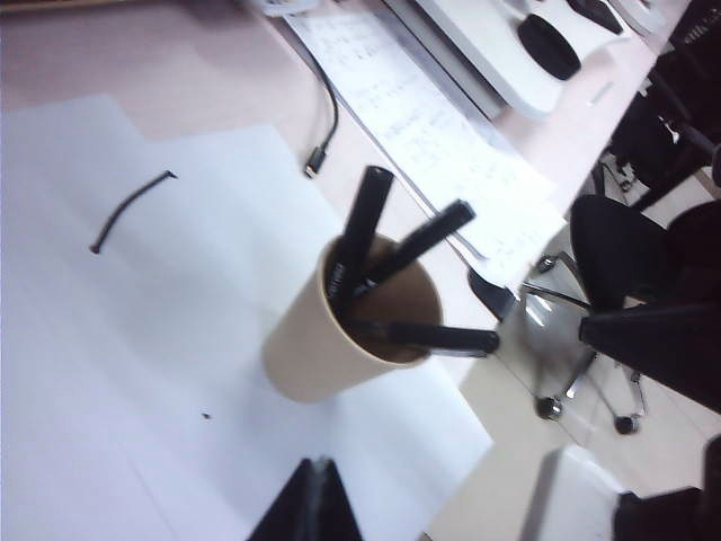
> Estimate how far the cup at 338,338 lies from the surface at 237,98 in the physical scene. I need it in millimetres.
254 millimetres
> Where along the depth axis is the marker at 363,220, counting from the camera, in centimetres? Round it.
I'd estimate 24 centimetres.
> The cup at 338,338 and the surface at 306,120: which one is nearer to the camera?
I'd say the cup at 338,338.
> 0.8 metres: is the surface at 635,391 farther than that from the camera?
Yes.
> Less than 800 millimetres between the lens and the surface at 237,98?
Yes.
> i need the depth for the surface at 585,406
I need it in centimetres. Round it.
182 centimetres from the camera.
